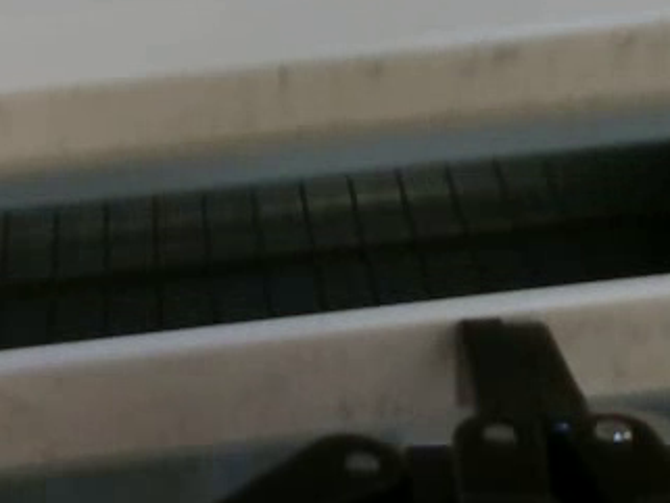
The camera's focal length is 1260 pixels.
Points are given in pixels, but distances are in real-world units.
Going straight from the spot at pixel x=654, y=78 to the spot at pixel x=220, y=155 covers 8.0 centimetres.
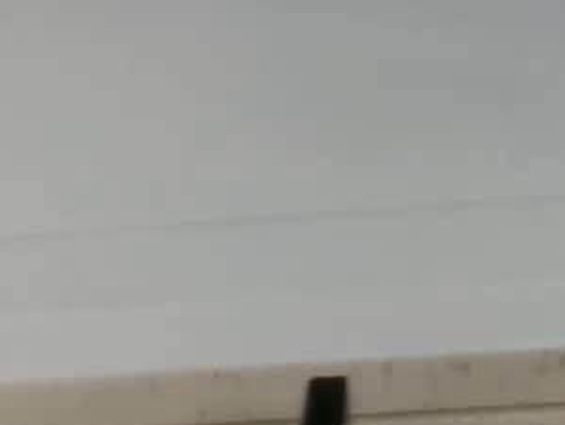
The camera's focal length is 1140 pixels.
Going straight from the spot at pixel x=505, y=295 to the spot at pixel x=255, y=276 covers 5.9 centimetres.
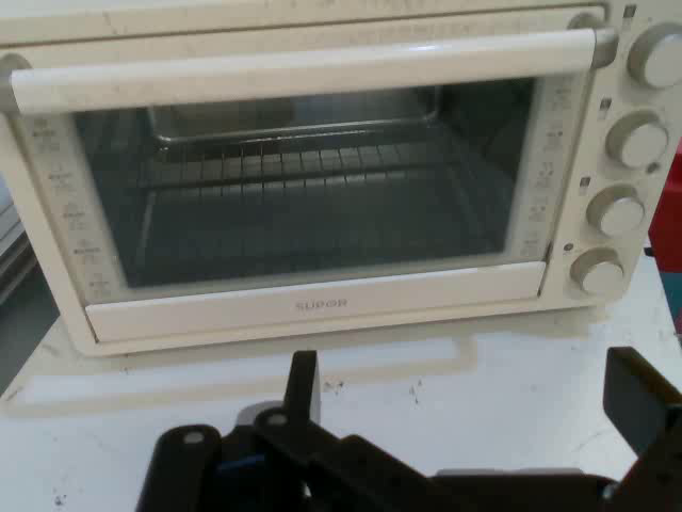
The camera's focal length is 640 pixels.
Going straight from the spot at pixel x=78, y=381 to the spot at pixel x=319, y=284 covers 18.9 centimetres.
